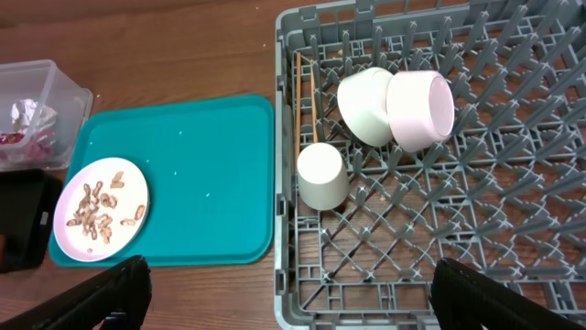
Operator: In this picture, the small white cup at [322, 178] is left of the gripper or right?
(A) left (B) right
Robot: (B) right
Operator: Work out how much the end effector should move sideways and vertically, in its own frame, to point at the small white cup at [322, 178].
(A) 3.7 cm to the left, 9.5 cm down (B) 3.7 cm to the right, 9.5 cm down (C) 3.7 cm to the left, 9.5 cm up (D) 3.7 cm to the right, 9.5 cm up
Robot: (B) 3.7 cm to the right, 9.5 cm down
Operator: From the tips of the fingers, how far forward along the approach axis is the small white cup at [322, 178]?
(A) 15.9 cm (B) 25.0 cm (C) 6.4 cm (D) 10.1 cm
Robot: (B) 25.0 cm
